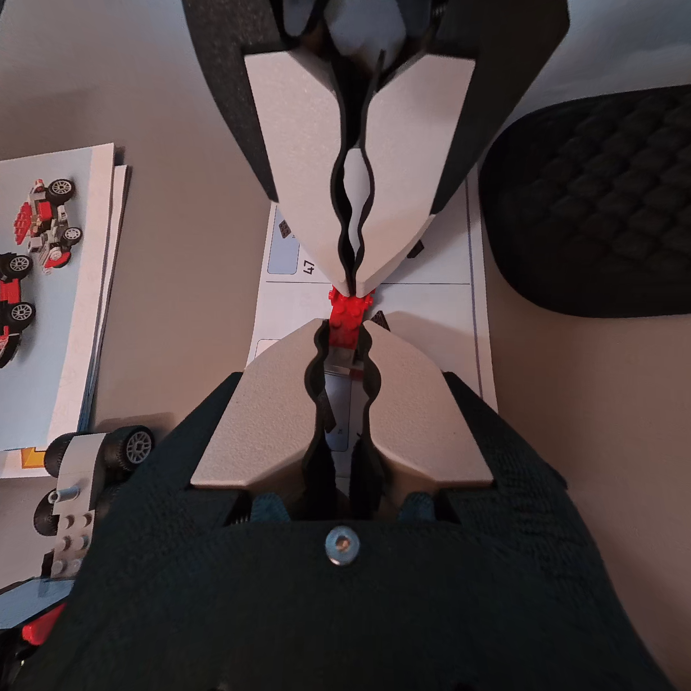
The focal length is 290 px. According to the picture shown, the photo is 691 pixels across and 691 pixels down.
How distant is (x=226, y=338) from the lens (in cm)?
16.2

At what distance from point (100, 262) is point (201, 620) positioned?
21.2 centimetres

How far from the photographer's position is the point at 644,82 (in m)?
0.18

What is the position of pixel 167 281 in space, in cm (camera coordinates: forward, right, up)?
(17.5, -10.7, 3.8)

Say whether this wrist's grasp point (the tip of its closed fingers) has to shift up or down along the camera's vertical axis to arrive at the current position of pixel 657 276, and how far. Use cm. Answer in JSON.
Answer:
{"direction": "up", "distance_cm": 2.1}

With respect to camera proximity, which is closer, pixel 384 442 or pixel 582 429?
pixel 384 442

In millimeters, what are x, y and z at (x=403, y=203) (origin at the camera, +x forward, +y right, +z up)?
(103, 21, 50)

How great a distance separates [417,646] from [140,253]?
0.22m

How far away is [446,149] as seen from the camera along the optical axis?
0.09 metres

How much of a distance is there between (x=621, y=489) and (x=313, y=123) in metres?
0.19

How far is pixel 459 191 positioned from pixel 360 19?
0.363ft

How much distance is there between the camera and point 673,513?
4.87 inches

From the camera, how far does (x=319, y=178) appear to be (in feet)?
0.33

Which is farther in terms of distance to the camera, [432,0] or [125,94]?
[125,94]

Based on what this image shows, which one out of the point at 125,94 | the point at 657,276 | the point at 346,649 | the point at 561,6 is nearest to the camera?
the point at 346,649

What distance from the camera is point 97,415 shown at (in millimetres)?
157

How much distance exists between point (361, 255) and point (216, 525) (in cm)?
10.7

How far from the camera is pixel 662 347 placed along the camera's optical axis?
14.1 cm

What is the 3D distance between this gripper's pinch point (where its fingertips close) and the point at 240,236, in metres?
0.09

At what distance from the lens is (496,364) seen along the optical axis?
146 millimetres

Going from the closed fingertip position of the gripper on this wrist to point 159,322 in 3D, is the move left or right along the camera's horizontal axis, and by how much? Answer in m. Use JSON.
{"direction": "left", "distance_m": 0.107}

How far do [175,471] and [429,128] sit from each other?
0.372 feet

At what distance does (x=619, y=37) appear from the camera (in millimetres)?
193

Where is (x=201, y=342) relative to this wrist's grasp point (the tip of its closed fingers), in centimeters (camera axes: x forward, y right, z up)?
(1.9, -8.0, -0.8)

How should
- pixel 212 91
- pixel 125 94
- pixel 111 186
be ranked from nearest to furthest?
pixel 212 91
pixel 111 186
pixel 125 94

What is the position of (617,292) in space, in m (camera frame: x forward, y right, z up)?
(0.134, 0.126, 0.025)

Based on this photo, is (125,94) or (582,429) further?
(125,94)
